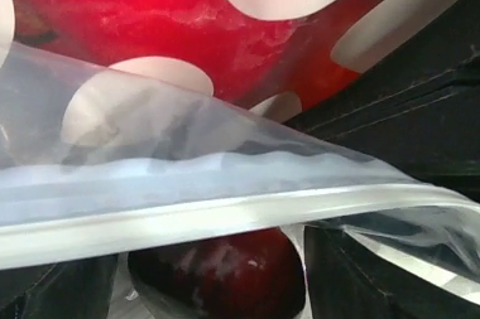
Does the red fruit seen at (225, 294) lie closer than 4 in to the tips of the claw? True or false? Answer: true
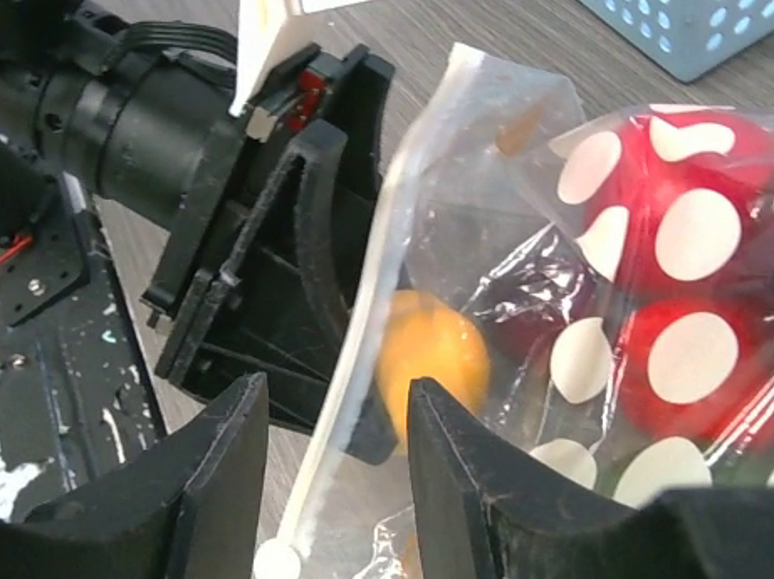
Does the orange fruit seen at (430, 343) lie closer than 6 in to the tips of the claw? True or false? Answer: true
